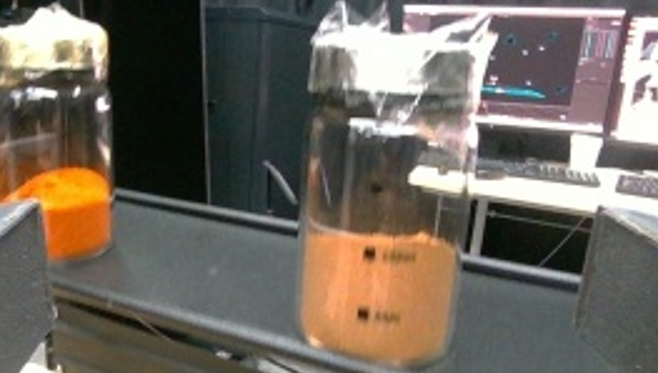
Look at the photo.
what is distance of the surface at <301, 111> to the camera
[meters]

2.006

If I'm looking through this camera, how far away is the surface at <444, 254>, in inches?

7.4

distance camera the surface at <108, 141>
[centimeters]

24.8

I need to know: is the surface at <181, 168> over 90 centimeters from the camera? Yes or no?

yes

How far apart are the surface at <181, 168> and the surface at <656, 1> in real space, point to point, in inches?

61.4

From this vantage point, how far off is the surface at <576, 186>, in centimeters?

156.9

